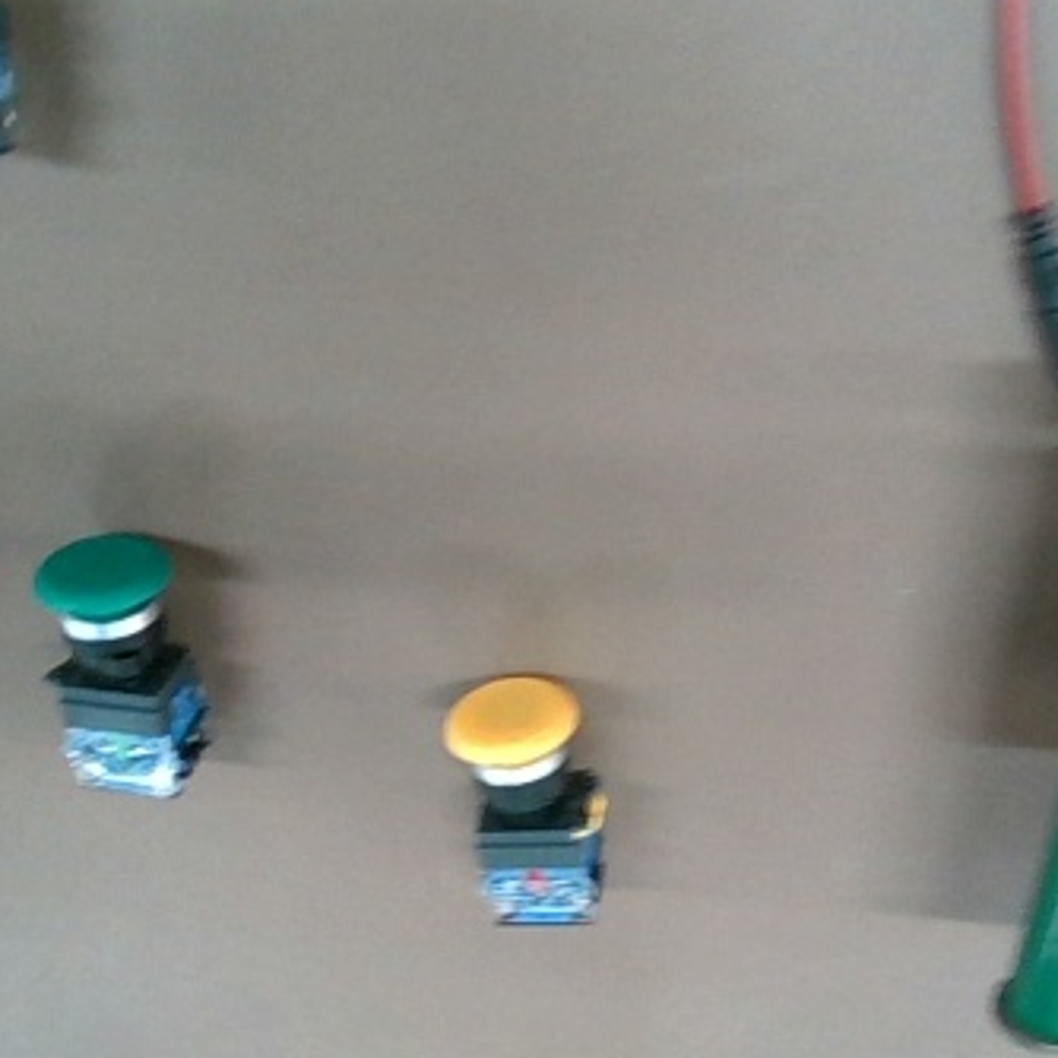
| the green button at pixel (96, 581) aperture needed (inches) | 1.5 |
